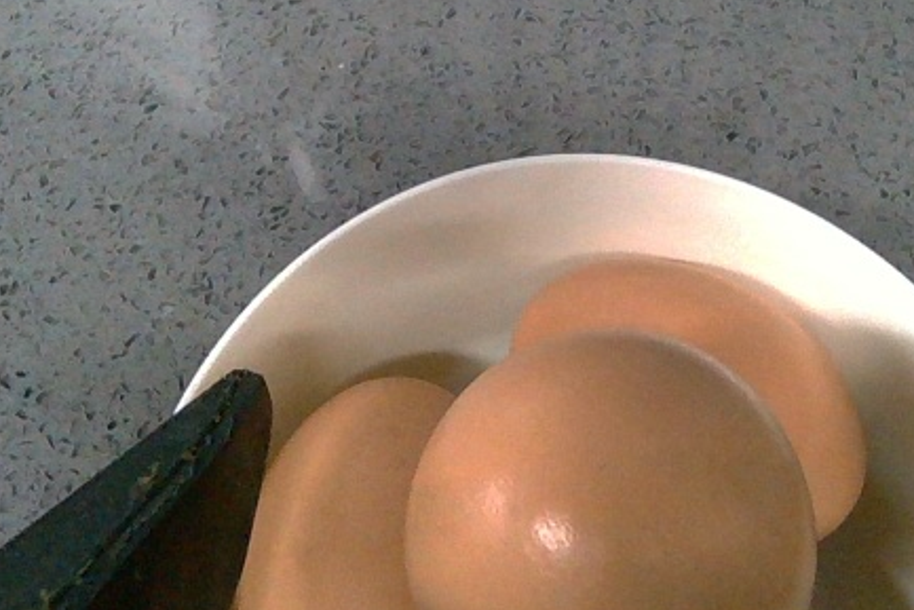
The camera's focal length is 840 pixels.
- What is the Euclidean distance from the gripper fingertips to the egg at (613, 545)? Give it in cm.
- 2.9 cm.
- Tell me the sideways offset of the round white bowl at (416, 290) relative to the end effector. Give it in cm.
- Left by 2.5 cm.
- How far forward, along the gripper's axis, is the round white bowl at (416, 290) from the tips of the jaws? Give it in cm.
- 3.2 cm.
